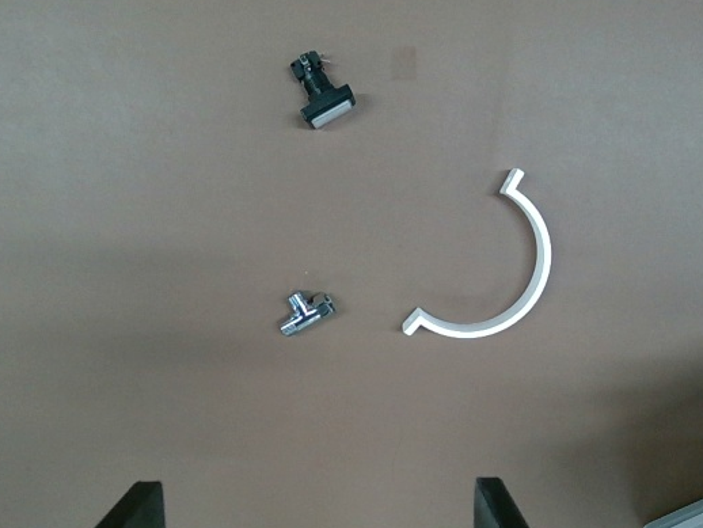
Can you tell how far the point at (x=285, y=254) is from the camera?
Answer: roughly 21.3 in
Determine the distance from the point at (x=223, y=473) to the point at (x=90, y=118).
Answer: roughly 15.7 in
Determine whether the point at (x=641, y=227) is located at a distance greater than 10 in from the camera.
Answer: yes
how far away is the point at (x=140, y=281) from the camera in this shot
Answer: roughly 21.6 in
For the log: distance between the point at (x=641, y=227) and the point at (x=285, y=254)?
Answer: roughly 14.2 in
What is the distance between the camera and the point at (x=90, y=118)?
Answer: roughly 20.7 in
